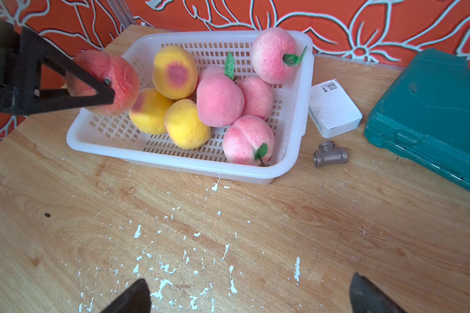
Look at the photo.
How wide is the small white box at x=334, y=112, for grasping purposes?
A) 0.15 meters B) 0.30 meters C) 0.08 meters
C) 0.08 meters
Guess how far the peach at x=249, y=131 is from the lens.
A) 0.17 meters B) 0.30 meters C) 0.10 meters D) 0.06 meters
B) 0.30 meters
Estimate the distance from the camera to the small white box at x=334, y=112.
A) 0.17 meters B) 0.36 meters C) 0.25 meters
B) 0.36 meters
